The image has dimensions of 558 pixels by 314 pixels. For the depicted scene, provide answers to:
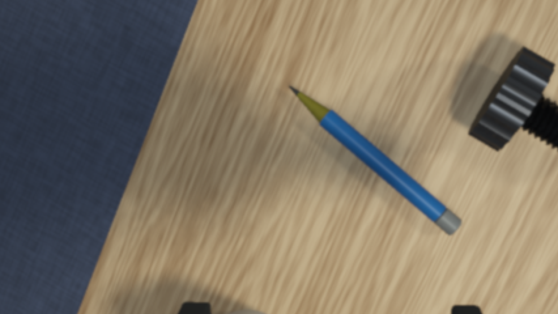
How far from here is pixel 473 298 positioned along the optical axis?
307 mm

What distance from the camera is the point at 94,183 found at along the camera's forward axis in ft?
1.17

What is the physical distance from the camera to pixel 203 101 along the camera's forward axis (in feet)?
1.10

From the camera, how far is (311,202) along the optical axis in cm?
32.6

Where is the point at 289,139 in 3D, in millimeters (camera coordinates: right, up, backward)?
(6, 10, -326)

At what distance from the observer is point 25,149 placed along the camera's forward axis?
36.6cm

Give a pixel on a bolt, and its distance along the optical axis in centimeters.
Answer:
(546, 119), 26.4 centimeters

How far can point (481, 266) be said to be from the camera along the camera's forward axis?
1.002ft

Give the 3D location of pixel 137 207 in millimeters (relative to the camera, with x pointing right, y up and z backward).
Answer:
(-81, -29, -351)

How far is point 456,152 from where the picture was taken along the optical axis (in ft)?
1.00

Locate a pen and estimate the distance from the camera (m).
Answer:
(382, 165), 0.304 m

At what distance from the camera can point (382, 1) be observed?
309 mm
